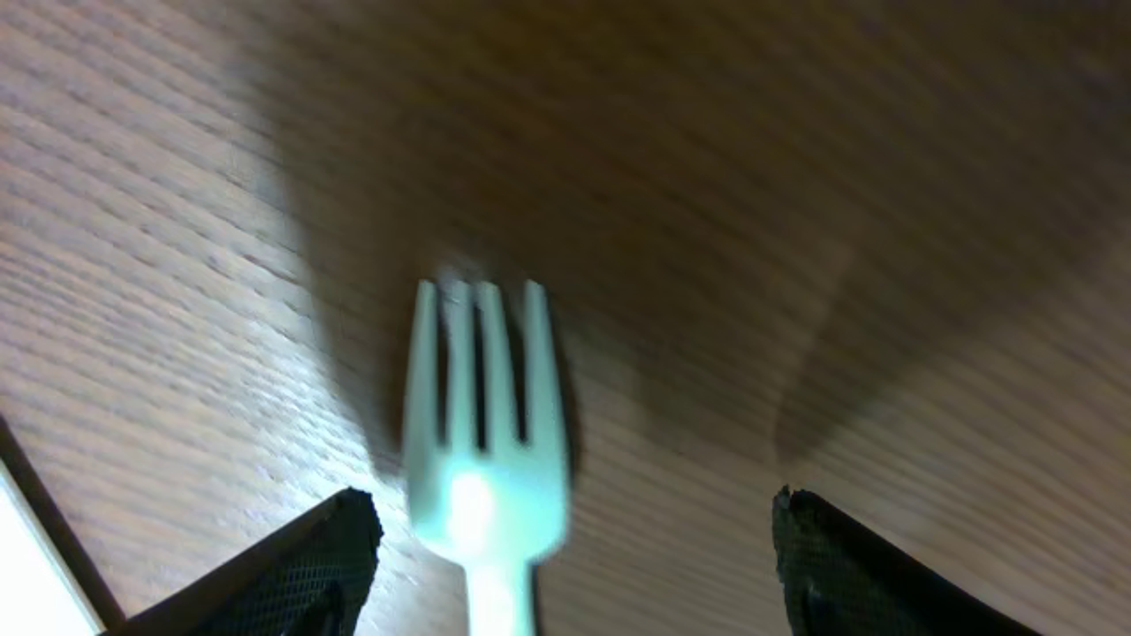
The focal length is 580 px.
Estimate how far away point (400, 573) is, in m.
0.12
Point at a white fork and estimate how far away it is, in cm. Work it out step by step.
Location: (488, 493)
Edges: (405, 458), (566, 458)
Apparent span = 566 - 405 = 161 px
Physical span: about 2.5 cm
Depth = focal length * physical span / apparent span = 580 * 2.5 / 161 = 9.0 cm
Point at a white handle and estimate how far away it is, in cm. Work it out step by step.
Location: (500, 594)
Edges: (469, 601), (532, 598)
Apparent span = sqrt((532 - 469)^2 + (601 - 598)^2) = 63 px
Physical span: about 1.3 cm
Depth = focal length * physical span / apparent span = 580 * 1.3 / 63 = 12.0 cm
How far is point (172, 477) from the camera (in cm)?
10.3
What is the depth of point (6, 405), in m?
0.09
